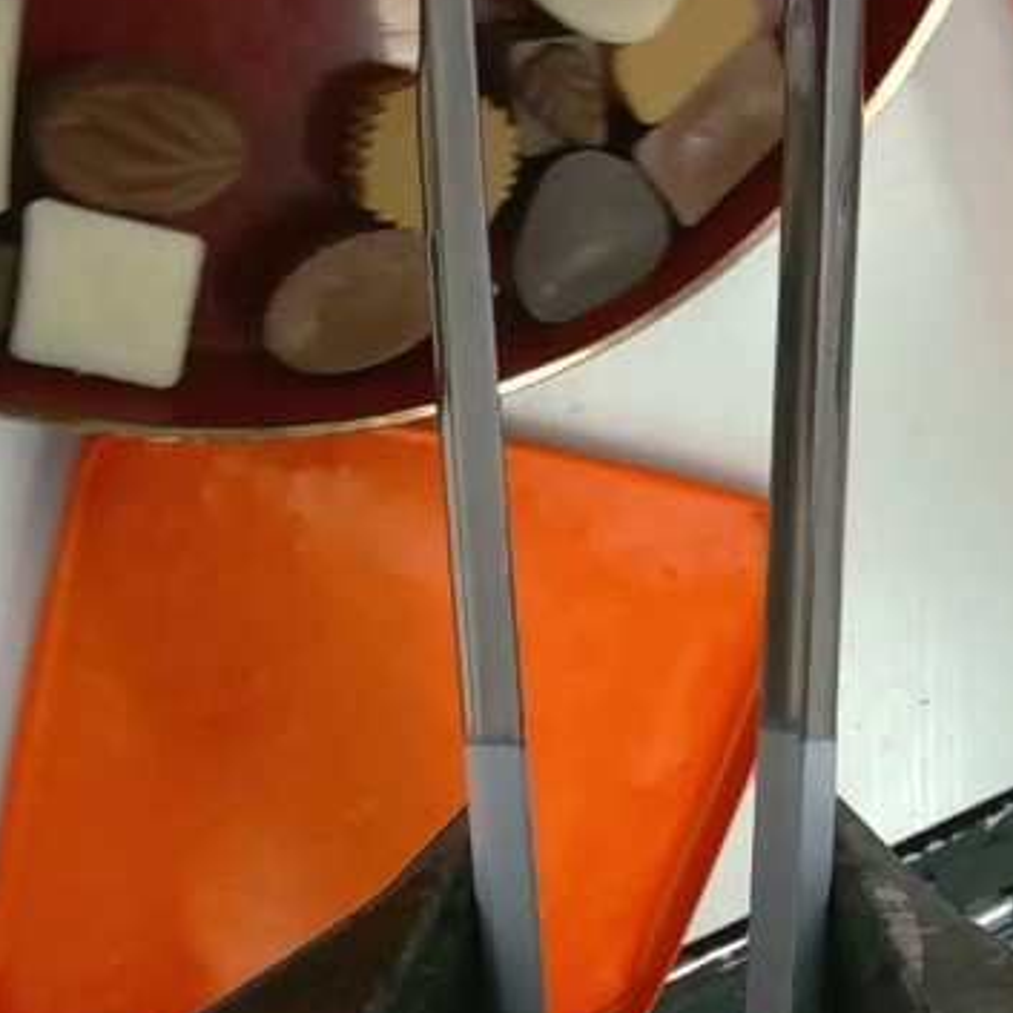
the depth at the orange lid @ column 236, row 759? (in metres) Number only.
0.285
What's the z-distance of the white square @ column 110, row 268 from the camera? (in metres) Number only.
0.210
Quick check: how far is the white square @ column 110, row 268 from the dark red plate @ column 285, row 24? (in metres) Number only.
0.054
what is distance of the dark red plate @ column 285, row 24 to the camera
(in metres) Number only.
0.219
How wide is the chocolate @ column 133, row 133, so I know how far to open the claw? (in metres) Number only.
0.033
